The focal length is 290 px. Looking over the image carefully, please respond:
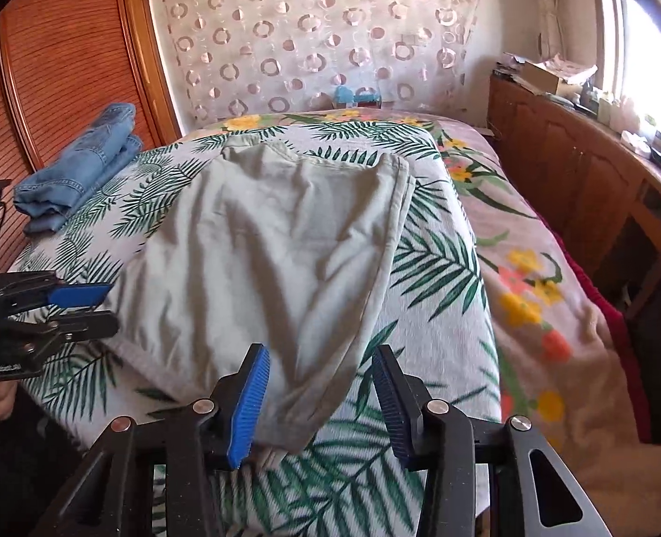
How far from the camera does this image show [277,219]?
0.175 metres

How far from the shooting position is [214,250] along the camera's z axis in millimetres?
163

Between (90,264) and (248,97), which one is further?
(248,97)

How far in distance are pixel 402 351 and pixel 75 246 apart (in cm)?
30.6

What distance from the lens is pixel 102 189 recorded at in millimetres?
322

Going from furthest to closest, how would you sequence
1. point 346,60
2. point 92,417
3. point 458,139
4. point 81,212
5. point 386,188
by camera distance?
point 346,60
point 458,139
point 81,212
point 386,188
point 92,417

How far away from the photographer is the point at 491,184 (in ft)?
2.407

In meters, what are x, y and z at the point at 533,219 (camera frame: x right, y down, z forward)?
(0.460, -0.118, 0.576)

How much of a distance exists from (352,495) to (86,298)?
0.644 feet

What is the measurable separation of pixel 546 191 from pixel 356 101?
4.514ft

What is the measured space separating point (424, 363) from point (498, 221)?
0.622 meters

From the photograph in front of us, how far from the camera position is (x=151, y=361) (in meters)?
0.121

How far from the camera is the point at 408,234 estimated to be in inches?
6.41

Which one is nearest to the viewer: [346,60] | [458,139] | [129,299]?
[129,299]

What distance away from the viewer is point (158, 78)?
180.1 centimetres

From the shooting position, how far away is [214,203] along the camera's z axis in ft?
0.617

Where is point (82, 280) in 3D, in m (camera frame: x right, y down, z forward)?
(-0.197, 0.006, 0.184)

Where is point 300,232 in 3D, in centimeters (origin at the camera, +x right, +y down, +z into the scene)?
(-1.7, -2.0, 16.7)

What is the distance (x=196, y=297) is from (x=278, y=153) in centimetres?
13.9

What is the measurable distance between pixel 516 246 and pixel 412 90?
6.316 ft

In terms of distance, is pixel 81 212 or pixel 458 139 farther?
pixel 458 139

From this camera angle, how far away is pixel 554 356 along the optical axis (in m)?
0.318

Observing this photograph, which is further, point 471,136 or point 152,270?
point 471,136
